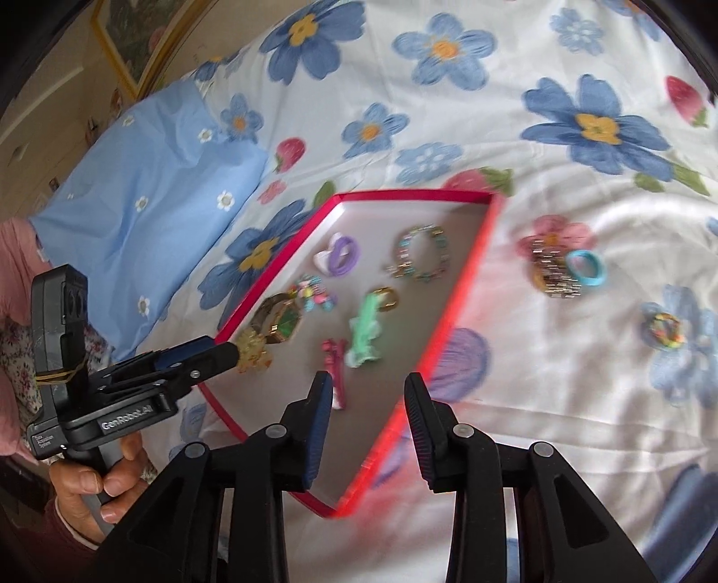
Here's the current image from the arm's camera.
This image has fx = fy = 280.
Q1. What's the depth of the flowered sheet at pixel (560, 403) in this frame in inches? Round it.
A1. 5 inches

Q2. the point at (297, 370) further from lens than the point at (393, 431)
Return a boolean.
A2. True

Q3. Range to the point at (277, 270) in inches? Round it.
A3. 12 inches

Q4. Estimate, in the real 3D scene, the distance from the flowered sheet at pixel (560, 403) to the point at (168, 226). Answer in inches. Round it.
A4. 29 inches

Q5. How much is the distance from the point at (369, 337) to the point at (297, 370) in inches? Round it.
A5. 3 inches

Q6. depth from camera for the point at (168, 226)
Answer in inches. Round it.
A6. 20 inches

